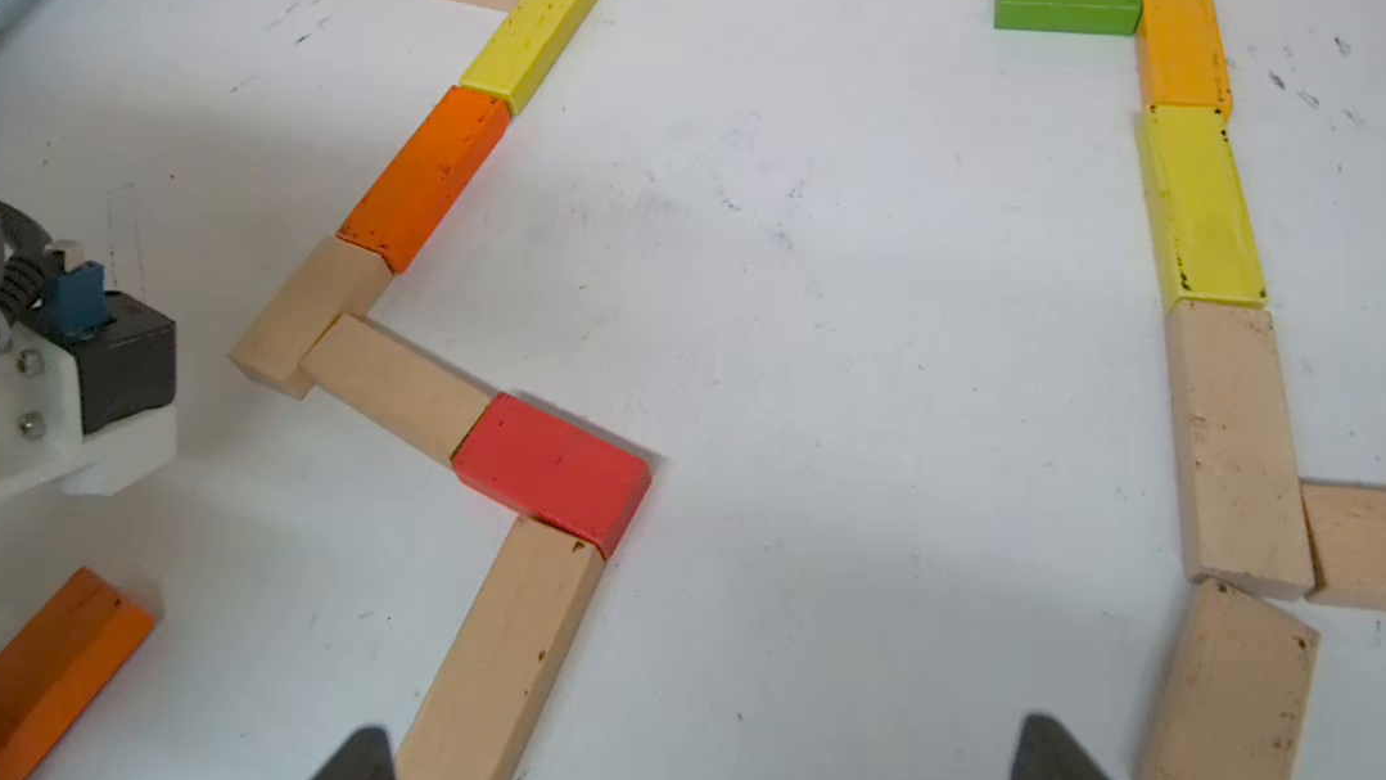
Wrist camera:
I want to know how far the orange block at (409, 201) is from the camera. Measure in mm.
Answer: Estimated at 375 millimetres.
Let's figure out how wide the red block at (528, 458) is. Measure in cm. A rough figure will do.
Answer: Maybe 3 centimetres.
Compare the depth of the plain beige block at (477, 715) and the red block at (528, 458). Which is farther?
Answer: The red block, I'd say.
